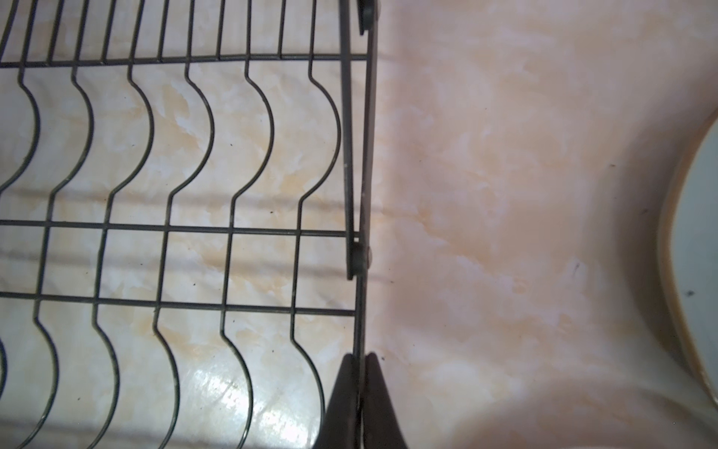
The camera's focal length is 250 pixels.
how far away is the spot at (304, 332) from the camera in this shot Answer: 145 millimetres
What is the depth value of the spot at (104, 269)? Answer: 157 millimetres
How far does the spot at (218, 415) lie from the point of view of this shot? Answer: 144 millimetres
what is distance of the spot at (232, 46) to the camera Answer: 164 millimetres
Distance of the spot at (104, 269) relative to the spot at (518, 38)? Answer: 290 millimetres
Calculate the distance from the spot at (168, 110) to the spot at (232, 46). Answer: 57 millimetres
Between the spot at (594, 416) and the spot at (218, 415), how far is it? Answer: 204 millimetres
